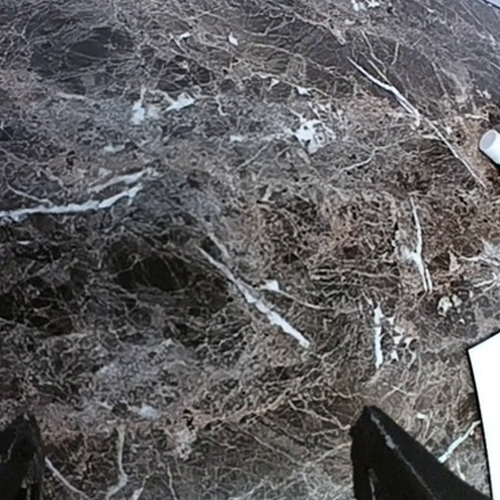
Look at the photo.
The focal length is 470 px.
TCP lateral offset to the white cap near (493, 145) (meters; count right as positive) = 0.28
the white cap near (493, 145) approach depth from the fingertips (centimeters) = 29
